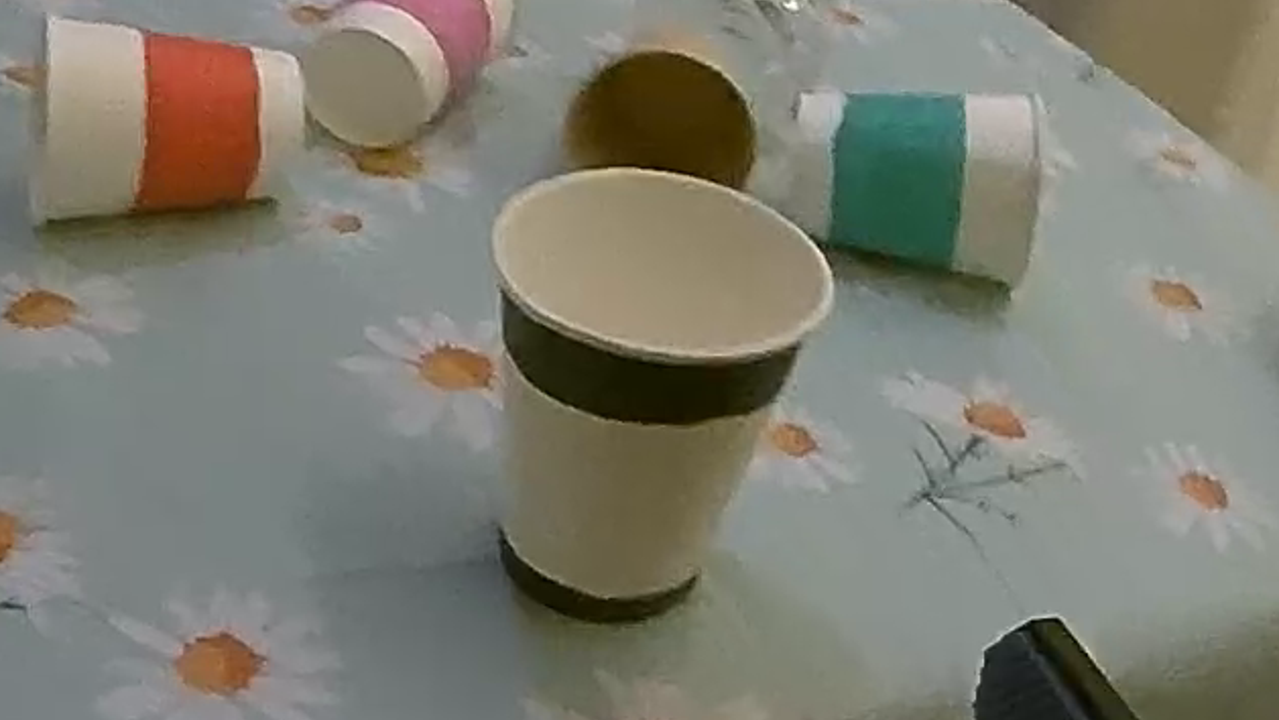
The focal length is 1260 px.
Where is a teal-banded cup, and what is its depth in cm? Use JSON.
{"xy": [924, 180], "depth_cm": 42.2}
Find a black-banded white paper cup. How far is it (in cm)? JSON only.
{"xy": [663, 308], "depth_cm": 26.5}
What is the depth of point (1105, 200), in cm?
52.5
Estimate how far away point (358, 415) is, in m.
0.355
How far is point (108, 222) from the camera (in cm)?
42.8
